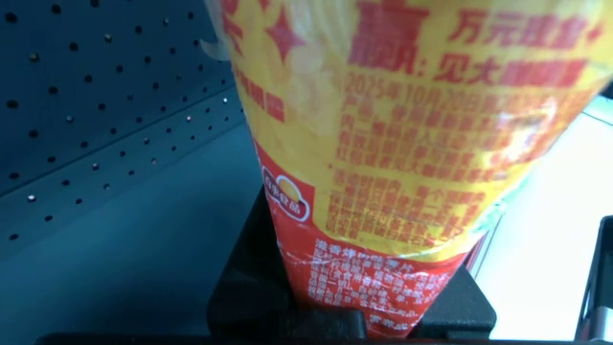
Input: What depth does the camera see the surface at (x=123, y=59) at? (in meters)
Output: 0.251m
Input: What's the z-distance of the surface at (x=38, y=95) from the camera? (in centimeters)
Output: 21.7cm
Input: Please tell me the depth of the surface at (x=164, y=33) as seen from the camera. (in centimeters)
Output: 26.8cm
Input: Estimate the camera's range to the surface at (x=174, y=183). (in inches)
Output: 13.8in
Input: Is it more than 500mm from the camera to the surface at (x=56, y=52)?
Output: nope
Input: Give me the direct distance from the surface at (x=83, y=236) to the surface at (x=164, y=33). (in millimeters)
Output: 201mm
